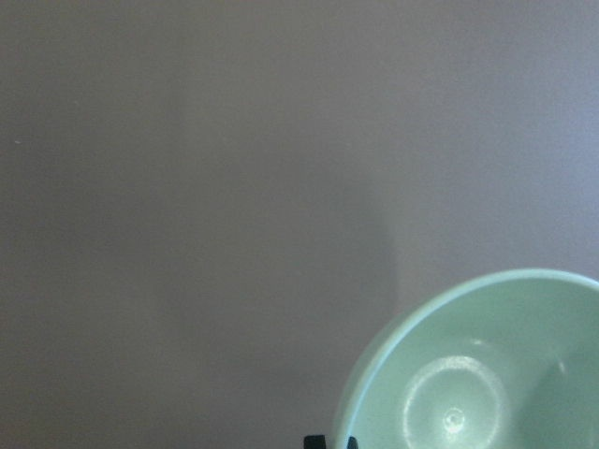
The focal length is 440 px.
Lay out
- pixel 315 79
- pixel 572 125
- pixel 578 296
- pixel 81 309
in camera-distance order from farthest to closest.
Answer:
pixel 572 125, pixel 315 79, pixel 81 309, pixel 578 296

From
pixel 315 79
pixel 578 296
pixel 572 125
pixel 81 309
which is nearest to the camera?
pixel 578 296

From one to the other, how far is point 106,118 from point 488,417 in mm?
235

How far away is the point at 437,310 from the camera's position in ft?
0.601

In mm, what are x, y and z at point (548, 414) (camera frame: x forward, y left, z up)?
(191, -110, -83)

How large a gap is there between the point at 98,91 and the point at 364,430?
0.208m

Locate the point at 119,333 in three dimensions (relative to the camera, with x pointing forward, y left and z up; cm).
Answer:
(22.2, 9.2, -5.4)

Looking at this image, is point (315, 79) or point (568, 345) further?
point (315, 79)

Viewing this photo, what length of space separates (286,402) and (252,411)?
0.019 metres

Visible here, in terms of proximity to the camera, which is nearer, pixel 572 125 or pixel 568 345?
pixel 568 345

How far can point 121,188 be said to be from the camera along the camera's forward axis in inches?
8.87

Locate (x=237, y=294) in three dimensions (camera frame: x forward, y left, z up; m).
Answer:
(0.234, 0.034, -0.036)

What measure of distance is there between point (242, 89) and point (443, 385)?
180mm

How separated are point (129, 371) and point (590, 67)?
13.06 inches

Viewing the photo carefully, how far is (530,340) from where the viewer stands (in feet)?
0.617

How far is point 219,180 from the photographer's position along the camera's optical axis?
9.23 inches

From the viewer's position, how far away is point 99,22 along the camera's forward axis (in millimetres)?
226

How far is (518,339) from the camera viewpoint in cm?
18.9

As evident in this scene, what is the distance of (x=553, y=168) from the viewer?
27.2 centimetres

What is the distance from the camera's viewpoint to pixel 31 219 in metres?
0.216

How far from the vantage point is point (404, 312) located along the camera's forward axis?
9.29 inches

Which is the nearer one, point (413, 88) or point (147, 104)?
point (147, 104)

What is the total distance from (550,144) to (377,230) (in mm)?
127
